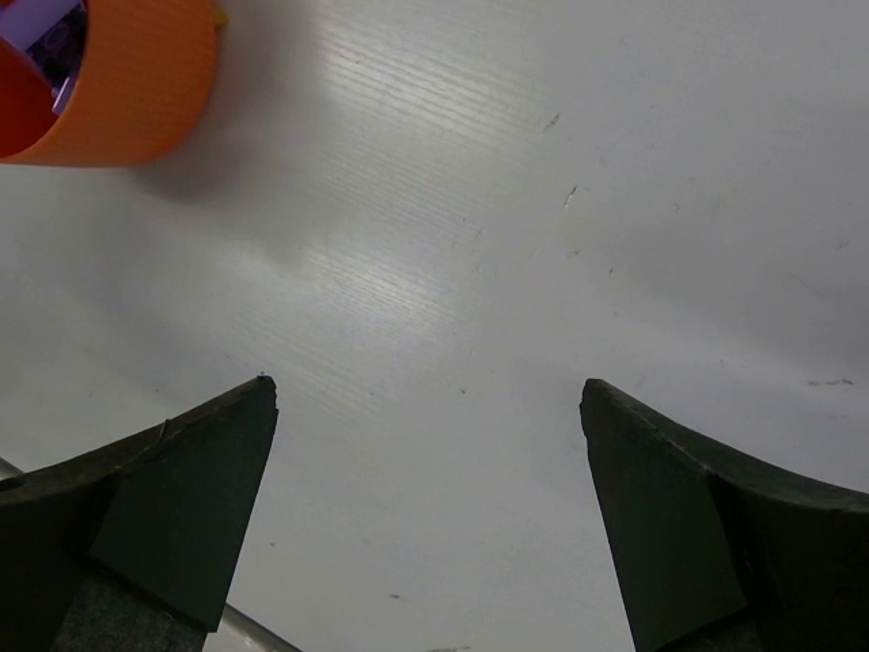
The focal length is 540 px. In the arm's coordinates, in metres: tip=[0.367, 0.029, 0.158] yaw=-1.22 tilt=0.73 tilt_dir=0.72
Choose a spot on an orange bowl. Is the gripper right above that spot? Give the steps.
Orange bowl: pixel (145, 75)
Where the gripper would land: (522, 304)
Error right in the image ≈ -0.173 m
Error up in the image ≈ 0.112 m
Image right, in the arm's axes = (cos(yaw), sin(yaw)) = (cos(-1.22), sin(-1.22)) = (0.344, -0.939)
Image up, in the arm's axes = (-sin(yaw), cos(yaw)) = (0.939, 0.344)
Move = error right * image right + error up * image up = -0.173 * (0.344, -0.939) + 0.112 * (0.939, 0.344) = (0.046, 0.201) m
New position = tip + move = (0.367, 0.029) + (0.046, 0.201) = (0.413, 0.230) m
Distance to move = sqrt(0.046^2 + 0.201^2) = 0.206 m
Lined up (within 0.02 m)? 0.206 >= 0.02, so no
